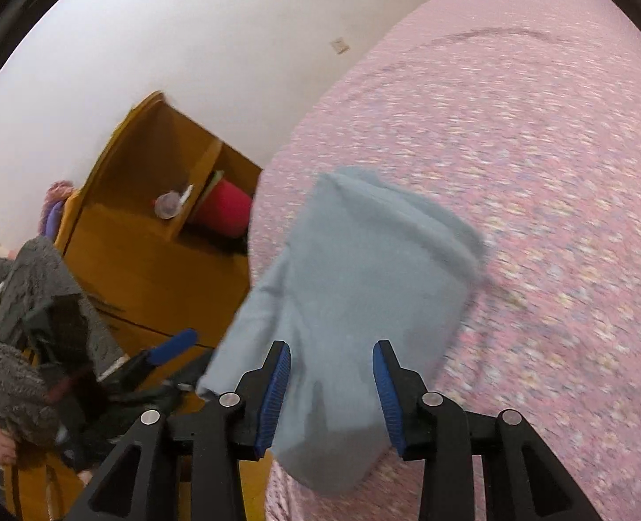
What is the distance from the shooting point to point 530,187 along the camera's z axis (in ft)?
0.473

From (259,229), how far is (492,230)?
0.915 ft

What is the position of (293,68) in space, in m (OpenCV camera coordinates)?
(-0.151, -1.014, 1.163)

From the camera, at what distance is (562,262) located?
118 mm

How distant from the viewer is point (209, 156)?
102.5 centimetres

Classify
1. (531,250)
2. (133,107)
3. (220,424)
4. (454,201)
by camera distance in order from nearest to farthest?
(220,424) < (531,250) < (454,201) < (133,107)

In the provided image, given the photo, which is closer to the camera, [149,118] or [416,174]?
[416,174]

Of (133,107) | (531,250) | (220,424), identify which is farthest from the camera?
(133,107)

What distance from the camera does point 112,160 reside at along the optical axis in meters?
0.694

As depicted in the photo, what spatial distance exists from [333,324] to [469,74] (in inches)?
11.72

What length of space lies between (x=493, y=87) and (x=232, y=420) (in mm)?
321

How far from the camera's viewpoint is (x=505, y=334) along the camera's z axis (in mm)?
130

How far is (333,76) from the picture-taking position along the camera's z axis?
129.1 centimetres

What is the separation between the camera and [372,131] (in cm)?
27.4

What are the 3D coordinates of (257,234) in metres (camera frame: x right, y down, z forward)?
(-0.083, -0.035, 0.354)

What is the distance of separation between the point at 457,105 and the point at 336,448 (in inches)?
12.20

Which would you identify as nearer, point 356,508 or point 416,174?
point 356,508

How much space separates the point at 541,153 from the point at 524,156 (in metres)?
0.016

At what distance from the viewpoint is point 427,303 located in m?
0.152

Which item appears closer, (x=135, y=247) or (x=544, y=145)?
(x=544, y=145)

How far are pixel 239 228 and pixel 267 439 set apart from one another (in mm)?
1123

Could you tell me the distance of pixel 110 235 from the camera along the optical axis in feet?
2.389

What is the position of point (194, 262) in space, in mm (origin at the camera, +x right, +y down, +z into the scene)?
(-491, 3, 976)
